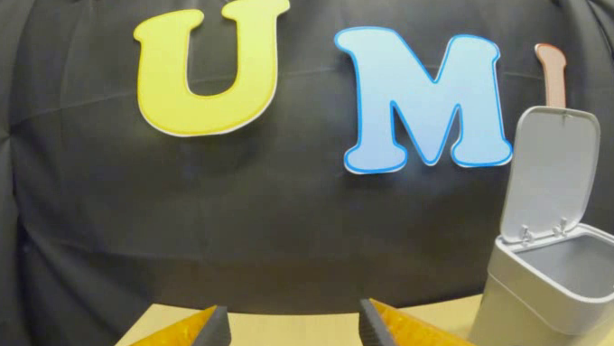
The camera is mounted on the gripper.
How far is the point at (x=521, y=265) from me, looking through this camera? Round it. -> 10 in.
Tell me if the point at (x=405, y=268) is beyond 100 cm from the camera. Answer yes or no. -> No.
